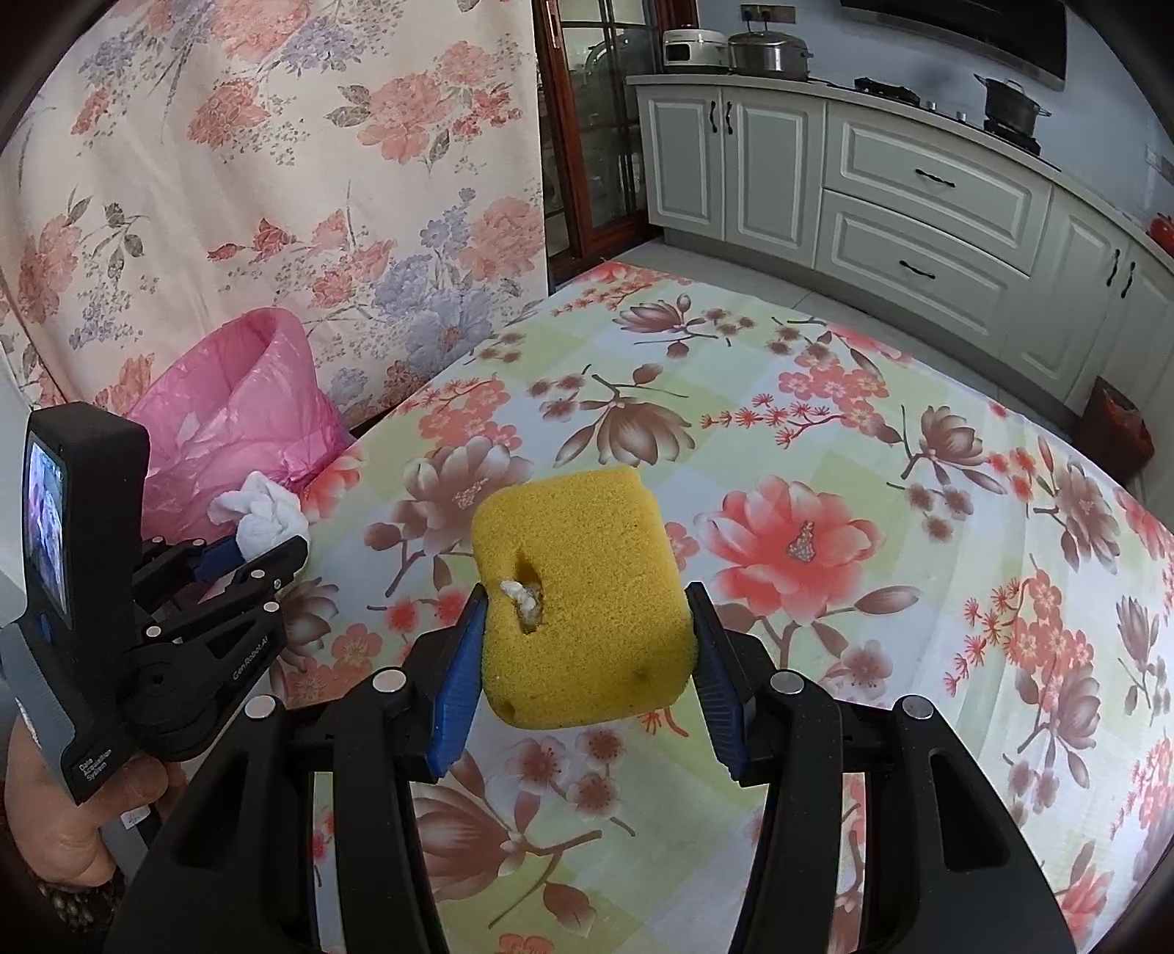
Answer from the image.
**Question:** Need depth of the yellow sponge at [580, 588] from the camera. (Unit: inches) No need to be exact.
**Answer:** approximately 4 in

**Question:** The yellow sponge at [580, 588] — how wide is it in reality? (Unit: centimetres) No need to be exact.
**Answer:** approximately 5 cm

